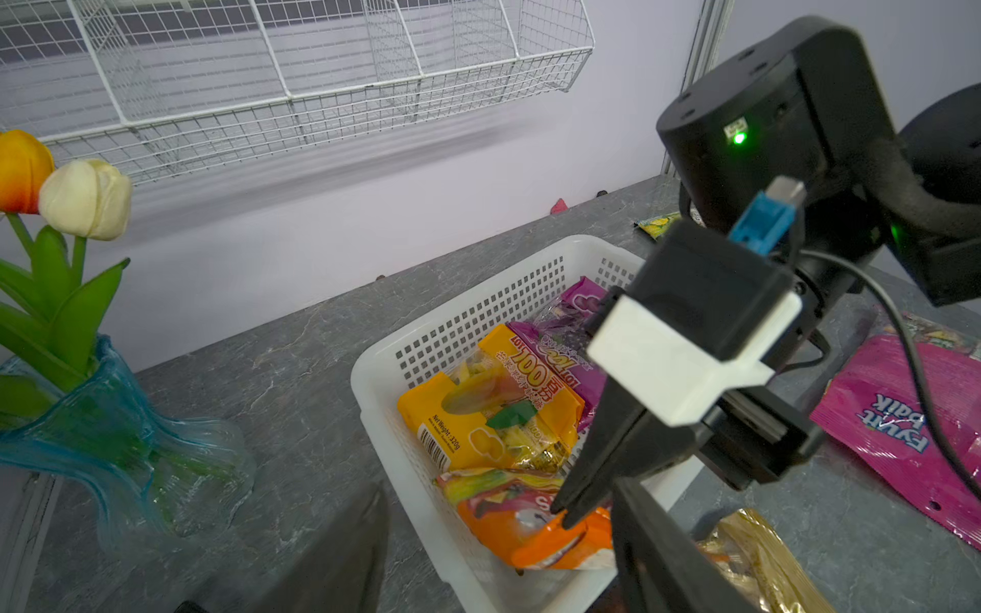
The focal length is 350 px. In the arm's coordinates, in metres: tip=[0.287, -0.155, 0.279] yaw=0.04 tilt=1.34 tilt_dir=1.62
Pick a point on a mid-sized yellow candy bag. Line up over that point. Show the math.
Mid-sized yellow candy bag: at (495, 414)
Spot straight below the gripper: below the image
Error right in the image ≈ -0.008 m
Error up in the image ≈ 0.146 m
Image right, in the arm's axes = (cos(yaw), sin(yaw)) = (cos(0.04), sin(0.04)) = (0.999, 0.040)
Image up, in the arm's axes = (-sin(yaw), cos(yaw)) = (-0.040, 0.999)
Move = error right * image right + error up * image up = -0.008 * (0.999, 0.040) + 0.146 * (-0.040, 0.999) = (-0.014, 0.146) m
Goal = tip + move = (0.287, -0.155) + (-0.014, 0.146) = (0.273, -0.009) m
Length of the move = sqrt((-0.014)^2 + 0.146^2) = 0.147 m
Lined up before moving (within 0.02 m)? 0.147 >= 0.02, so no
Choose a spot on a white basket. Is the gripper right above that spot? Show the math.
White basket: at (430, 343)
Spot straight below the gripper: below the image
Error right in the image ≈ -0.079 m
Error up in the image ≈ 0.224 m
Image right, in the arm's axes = (cos(yaw), sin(yaw)) = (cos(0.04), sin(0.04)) = (0.999, 0.040)
Image up, in the arm's axes = (-sin(yaw), cos(yaw)) = (-0.040, 0.999)
Move = error right * image right + error up * image up = -0.079 * (0.999, 0.040) + 0.224 * (-0.040, 0.999) = (-0.088, 0.221) m
Goal = tip + move = (0.287, -0.155) + (-0.088, 0.221) = (0.199, 0.066) m
Length of the move = sqrt((-0.088)^2 + 0.221^2) = 0.238 m
Lined up (within 0.02 m)? 0.238 >= 0.02, so no
